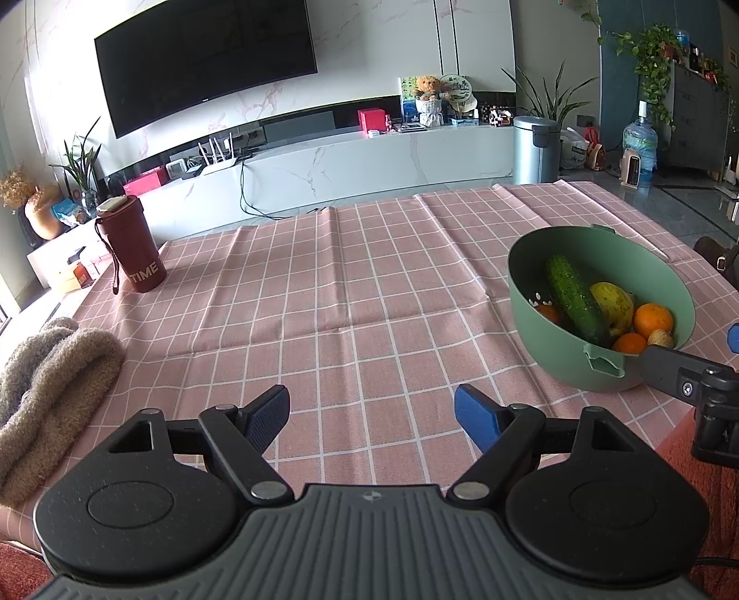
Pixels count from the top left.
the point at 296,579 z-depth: 1.4 in.
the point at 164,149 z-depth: 62.9 in.
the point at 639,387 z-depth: 9.8 in.
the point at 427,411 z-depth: 10.8 in.
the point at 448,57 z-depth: 60.7 in.
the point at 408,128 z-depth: 64.9 in.
